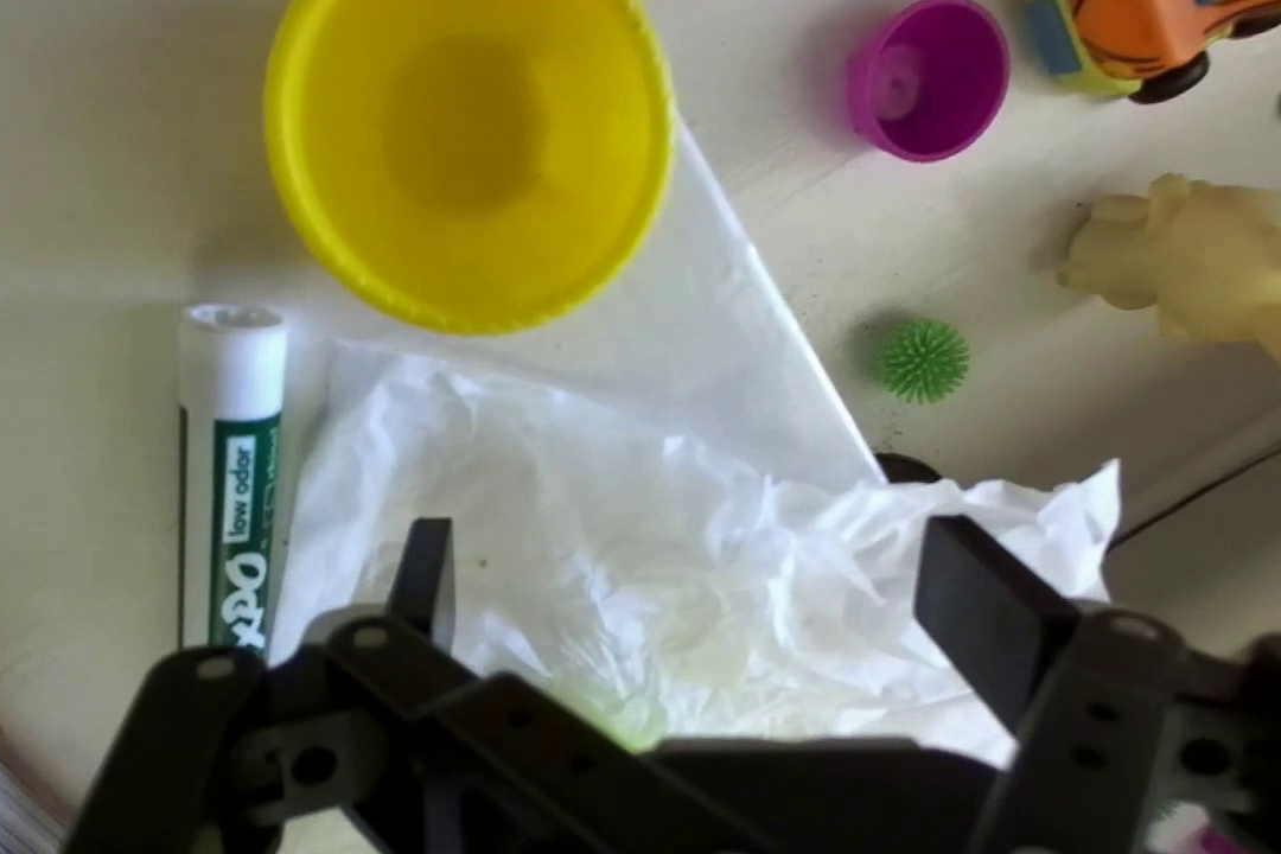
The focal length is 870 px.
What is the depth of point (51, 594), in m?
0.183
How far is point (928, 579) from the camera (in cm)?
15.9
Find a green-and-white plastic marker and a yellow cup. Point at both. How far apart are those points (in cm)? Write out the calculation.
Green-and-white plastic marker: pixel (229, 333), depth ≈ 15.1 cm
Yellow cup: pixel (466, 114), depth ≈ 15.3 cm
Offset in the image plane ≈ 5.6 cm
Depth offset = 15.3 − 15.1 = 0.2 cm
Total distance = √(offset in the image plane² + depth offset²) = √(5.6² + 0.2²) = 5.6 cm
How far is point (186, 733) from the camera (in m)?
0.094
